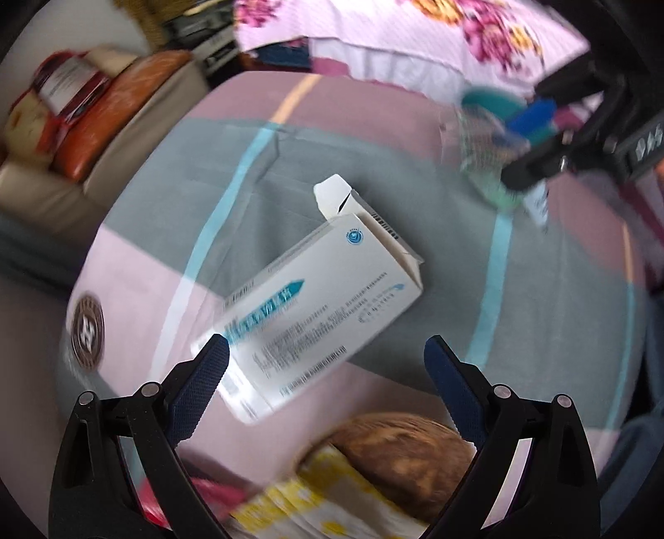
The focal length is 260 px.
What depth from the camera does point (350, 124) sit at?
0.631 feet

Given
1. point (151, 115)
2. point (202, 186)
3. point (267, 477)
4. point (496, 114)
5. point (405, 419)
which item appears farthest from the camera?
point (151, 115)

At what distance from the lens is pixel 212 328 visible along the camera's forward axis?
0.135 metres

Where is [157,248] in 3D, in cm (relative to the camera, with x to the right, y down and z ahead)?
(-14.2, -1.9, 18.2)

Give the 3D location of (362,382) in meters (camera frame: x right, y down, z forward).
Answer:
(0.022, 0.066, 0.139)

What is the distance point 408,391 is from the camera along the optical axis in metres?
0.134

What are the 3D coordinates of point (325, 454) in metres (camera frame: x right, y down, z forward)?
(0.001, 0.100, 0.113)

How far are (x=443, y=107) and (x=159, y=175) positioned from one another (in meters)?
0.289

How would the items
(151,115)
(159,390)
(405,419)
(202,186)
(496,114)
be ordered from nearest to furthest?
(159,390) < (405,419) < (202,186) < (496,114) < (151,115)

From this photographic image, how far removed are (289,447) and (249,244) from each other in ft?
0.454

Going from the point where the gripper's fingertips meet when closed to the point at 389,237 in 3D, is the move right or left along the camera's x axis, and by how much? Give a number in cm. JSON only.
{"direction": "right", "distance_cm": 3.5}

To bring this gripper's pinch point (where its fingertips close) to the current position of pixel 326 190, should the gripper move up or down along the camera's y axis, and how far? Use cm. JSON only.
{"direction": "up", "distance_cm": 8.6}

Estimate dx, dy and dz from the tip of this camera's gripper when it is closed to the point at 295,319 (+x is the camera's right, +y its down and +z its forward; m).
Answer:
(-0.015, -0.009, 0.001)

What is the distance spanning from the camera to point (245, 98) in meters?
0.227

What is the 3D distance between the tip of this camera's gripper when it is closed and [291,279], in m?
0.035

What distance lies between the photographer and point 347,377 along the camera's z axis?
141mm

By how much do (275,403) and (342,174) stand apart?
0.158 meters

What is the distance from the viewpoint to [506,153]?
10.8cm

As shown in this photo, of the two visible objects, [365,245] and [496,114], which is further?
[496,114]

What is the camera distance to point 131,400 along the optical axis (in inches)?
2.20

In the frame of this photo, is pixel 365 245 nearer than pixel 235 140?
Yes

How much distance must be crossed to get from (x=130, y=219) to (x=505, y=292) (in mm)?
326

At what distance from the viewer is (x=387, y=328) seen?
5.75 inches

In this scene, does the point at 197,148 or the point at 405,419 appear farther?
the point at 197,148

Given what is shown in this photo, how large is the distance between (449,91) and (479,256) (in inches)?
19.09

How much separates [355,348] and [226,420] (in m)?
0.101

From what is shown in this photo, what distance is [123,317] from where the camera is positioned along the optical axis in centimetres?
16.9
